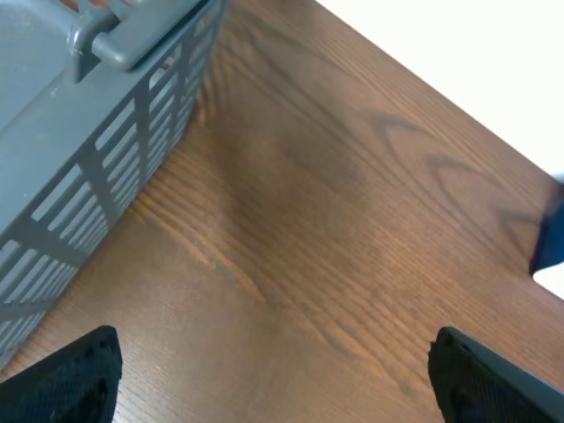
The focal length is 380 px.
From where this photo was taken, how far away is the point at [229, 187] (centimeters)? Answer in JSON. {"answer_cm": 39.0}
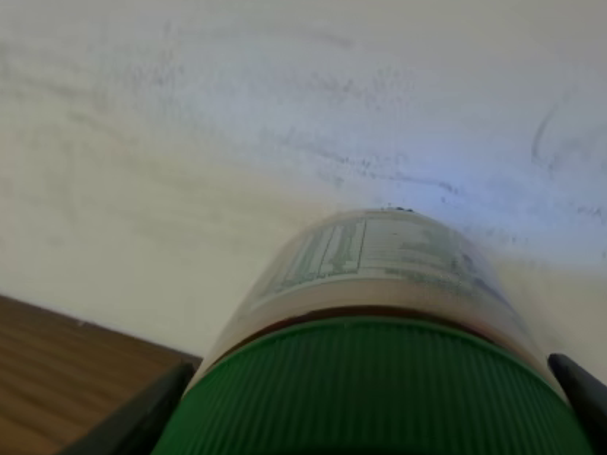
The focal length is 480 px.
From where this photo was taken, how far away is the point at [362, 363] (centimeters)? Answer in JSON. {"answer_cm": 6.1}
